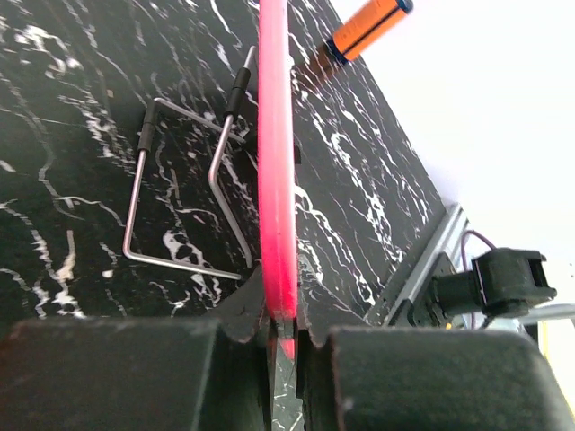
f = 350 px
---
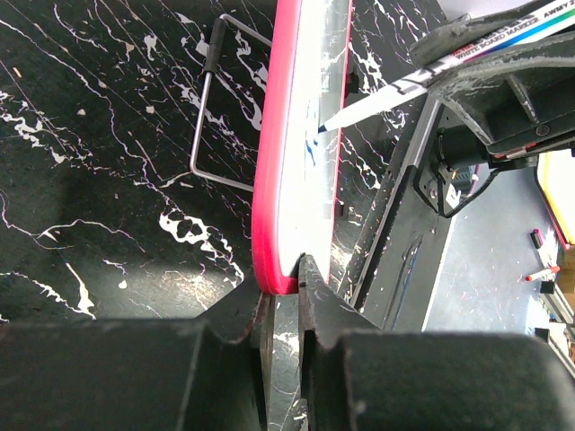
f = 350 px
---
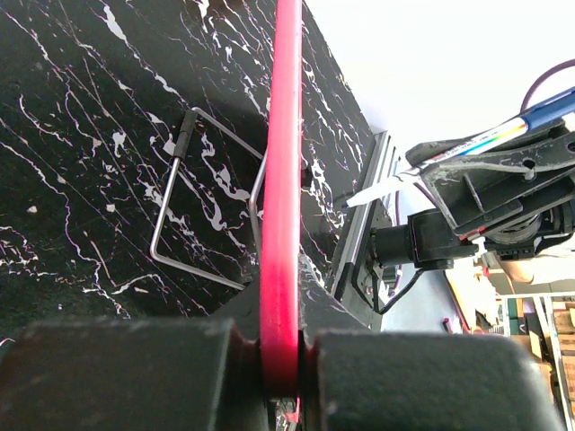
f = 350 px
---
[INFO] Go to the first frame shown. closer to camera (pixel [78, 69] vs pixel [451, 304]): pixel [78, 69]
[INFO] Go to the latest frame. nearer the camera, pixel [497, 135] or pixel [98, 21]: pixel [497, 135]
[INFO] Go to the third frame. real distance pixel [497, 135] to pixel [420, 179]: 0.057 m
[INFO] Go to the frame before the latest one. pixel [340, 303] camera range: 0.093 m
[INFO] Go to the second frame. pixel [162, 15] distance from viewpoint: 0.287 m
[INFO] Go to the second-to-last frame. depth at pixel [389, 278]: 0.439 m
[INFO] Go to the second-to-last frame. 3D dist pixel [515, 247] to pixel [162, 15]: 0.723 m
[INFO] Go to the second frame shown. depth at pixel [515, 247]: 0.691 m
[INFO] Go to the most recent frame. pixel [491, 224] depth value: 0.263 m
